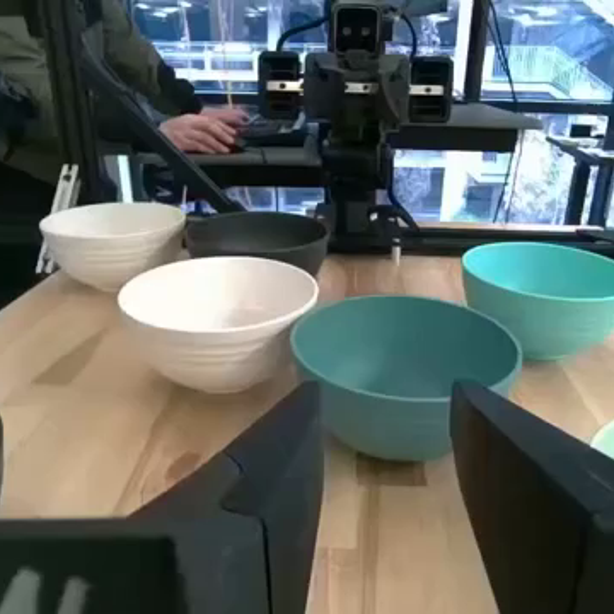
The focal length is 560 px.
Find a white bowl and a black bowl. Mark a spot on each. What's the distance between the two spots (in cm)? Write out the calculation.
White bowl: pixel (212, 307), depth ≈ 49.6 cm
Black bowl: pixel (219, 231), depth ≈ 61.7 cm
Difference across the image ≈ 8.8 cm
Depth difference = 61.7 - 49.6 = 12.1 cm
Distance = √(difference across the image² + depth difference²) = √(8.8² + 12.1²) = 15.0 cm
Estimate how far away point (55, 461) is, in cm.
35.9
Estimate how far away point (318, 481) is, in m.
0.091
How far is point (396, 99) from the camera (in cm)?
51.6
